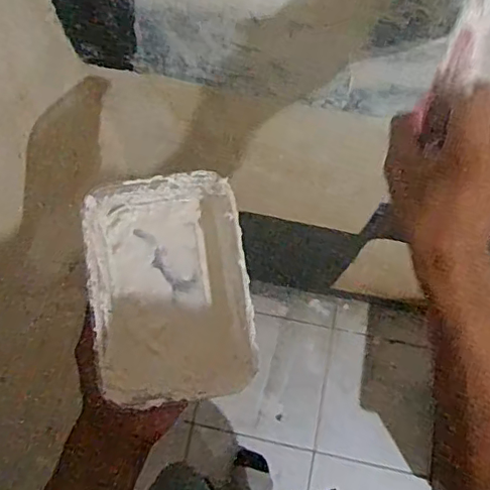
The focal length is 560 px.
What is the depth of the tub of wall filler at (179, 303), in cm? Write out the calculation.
Edge pixels: (154, 176), (184, 400)
Real span: about 17.6 cm
Span in pixels = sqrt((184 - 154)^2 + (400 - 176)^2) = 226 px
Distance from the camera = focal length * real span / span in pixels = 560 * 17.6 / 226 = 43.6 cm
